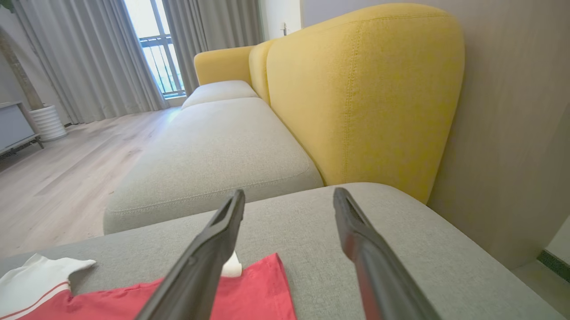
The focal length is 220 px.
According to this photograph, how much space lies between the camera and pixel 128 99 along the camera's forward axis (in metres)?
3.10

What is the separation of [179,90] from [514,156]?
3787 millimetres

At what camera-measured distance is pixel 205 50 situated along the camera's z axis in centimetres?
301.9

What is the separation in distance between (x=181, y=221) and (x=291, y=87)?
62.2 centimetres

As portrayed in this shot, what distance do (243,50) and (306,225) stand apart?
2564mm

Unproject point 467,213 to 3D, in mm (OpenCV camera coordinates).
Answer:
(472, 92, 553)

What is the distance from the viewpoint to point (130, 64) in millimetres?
2917

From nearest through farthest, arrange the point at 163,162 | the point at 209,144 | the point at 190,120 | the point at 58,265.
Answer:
the point at 58,265
the point at 163,162
the point at 209,144
the point at 190,120

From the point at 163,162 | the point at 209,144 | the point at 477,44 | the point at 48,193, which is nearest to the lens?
the point at 477,44

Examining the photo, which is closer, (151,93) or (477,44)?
(477,44)

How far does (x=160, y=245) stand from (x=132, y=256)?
0.124ft

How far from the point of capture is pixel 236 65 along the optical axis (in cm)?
238.9

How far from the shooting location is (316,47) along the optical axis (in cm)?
55.6

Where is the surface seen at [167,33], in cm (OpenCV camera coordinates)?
(-163.0, -200.8, 297.2)

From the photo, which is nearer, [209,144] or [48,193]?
[209,144]

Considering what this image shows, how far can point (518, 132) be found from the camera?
413 millimetres

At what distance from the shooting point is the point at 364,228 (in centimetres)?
8.3

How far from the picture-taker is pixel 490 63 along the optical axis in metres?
0.43

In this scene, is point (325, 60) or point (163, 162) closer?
point (325, 60)

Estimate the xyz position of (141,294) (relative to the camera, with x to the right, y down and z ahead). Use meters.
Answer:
(-0.160, 0.130, 0.240)

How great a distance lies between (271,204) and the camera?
409mm

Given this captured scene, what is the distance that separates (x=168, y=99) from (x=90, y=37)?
1.15 m

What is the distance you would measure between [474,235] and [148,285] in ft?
2.36
